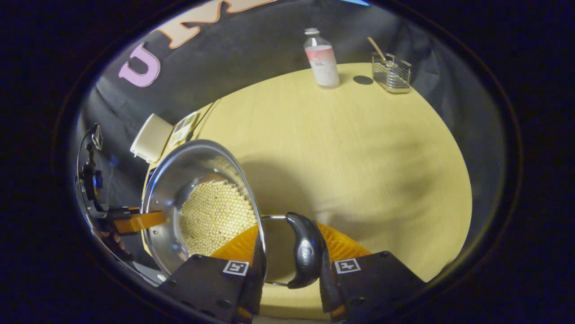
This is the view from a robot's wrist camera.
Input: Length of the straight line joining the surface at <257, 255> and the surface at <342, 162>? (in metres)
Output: 0.200 m
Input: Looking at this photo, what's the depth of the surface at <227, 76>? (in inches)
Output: 15.3 in
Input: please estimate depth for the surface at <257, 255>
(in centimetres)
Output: 8.2 cm
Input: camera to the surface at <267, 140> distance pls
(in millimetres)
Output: 300 mm
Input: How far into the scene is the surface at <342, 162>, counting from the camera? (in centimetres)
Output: 22.7 cm
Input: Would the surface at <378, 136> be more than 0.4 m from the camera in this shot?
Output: No
